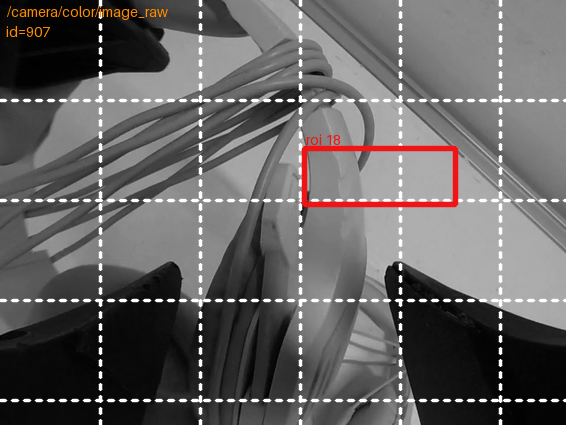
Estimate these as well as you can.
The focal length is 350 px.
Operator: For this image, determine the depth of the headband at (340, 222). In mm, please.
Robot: Approx. 120 mm.
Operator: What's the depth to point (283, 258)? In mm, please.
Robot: Approx. 112 mm.
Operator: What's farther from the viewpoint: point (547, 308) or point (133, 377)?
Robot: Point (547, 308).
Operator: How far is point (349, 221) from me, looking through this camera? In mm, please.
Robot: Approx. 122 mm.
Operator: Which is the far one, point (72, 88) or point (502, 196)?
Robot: Point (502, 196).
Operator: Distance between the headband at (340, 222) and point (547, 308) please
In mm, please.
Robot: Approx. 487 mm.
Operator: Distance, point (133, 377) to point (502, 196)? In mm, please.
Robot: Approx. 536 mm.
